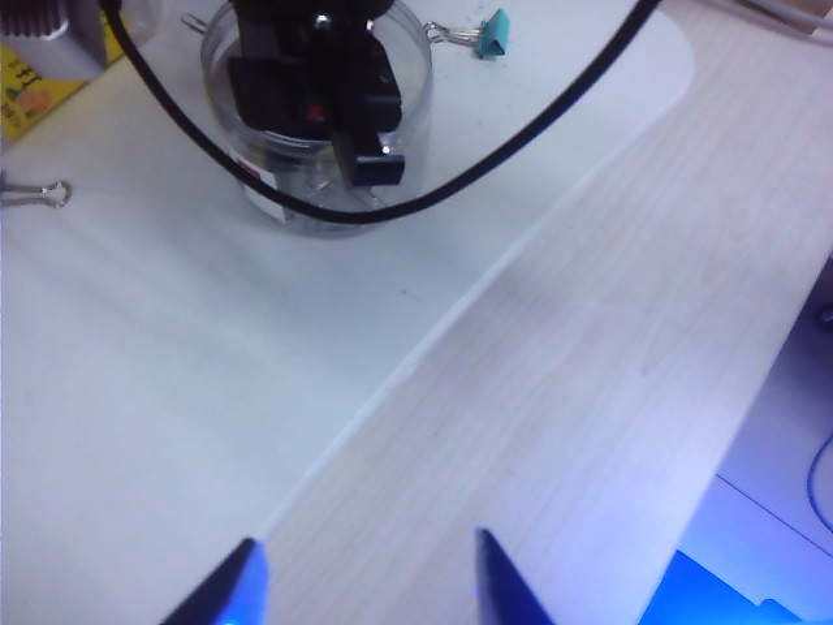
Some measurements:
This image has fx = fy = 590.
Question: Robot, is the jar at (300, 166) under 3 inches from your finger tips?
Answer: no

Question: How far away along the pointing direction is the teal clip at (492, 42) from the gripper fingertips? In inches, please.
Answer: 12.1

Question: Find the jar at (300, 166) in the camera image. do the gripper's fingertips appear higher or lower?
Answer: lower

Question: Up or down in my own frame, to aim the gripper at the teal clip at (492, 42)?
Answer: up

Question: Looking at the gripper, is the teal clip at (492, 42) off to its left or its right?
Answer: right

